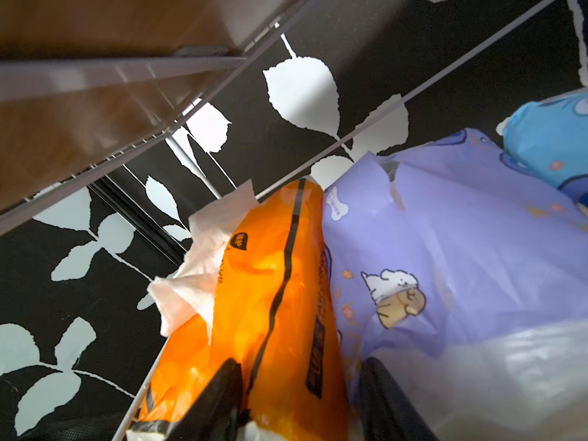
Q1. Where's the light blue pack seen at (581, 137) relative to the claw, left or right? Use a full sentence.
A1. To bring the tool in line with the light blue pack seen at (581, 137), nudge it right.

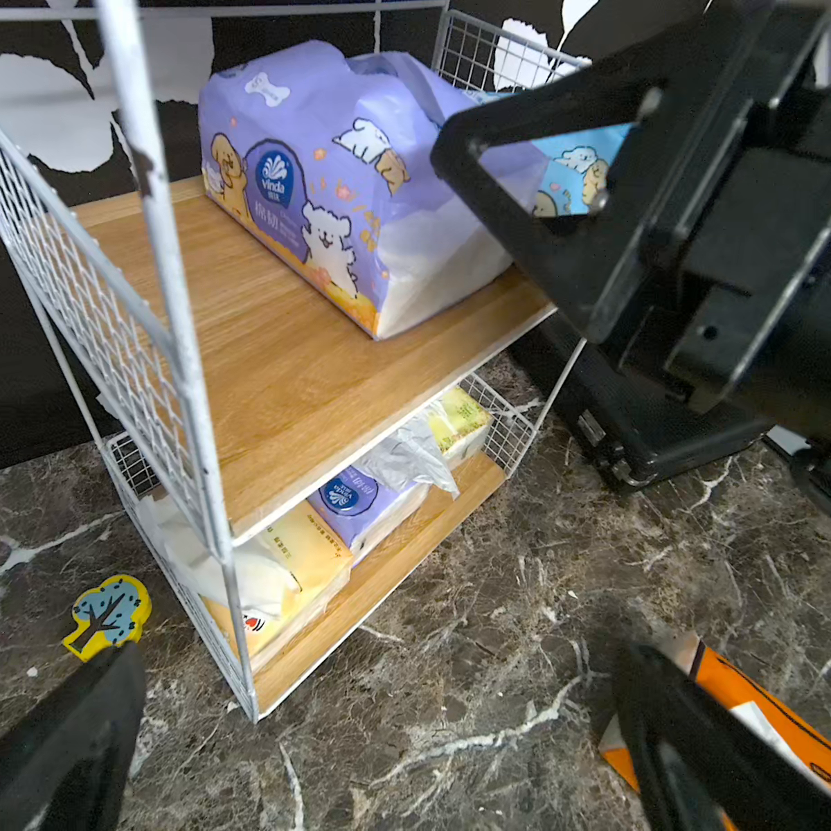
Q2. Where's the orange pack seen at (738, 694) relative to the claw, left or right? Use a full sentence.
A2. To bring the tool in line with the orange pack seen at (738, 694), nudge it right.

